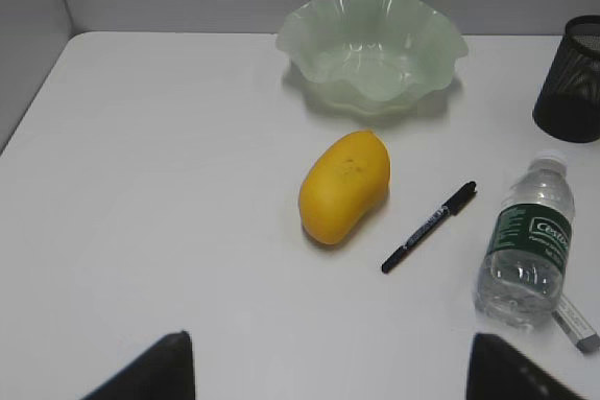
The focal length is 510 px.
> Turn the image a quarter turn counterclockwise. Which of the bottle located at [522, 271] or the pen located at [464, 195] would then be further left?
The pen.
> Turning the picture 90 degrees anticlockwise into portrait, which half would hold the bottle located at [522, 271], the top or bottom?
Top.
